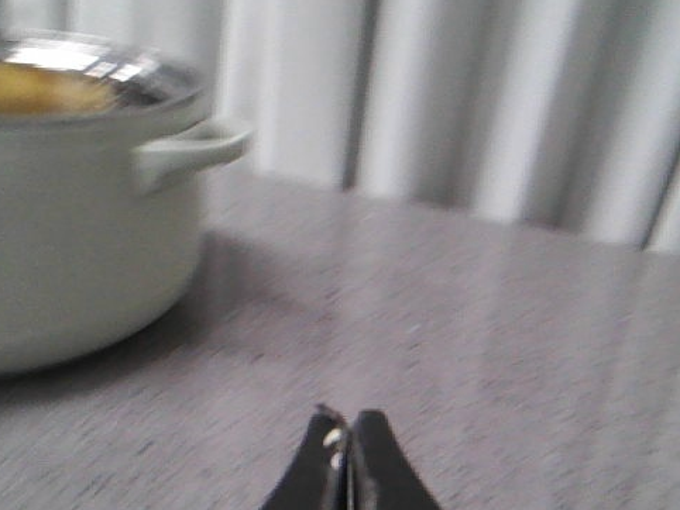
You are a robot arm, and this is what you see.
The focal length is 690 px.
**Question:** Estimate depth: the surface at (318, 243).
a: 56.4 centimetres b: 82.7 centimetres c: 38.5 centimetres
**Answer:** a

**Question:** Depth to the surface at (514, 457), please.
a: 16.3 centimetres b: 33.7 centimetres c: 144.2 centimetres d: 69.7 centimetres
**Answer:** b

**Question:** Which is farther out, the surface at (326, 120) or the surface at (116, 438)?
a: the surface at (326, 120) b: the surface at (116, 438)
**Answer:** a

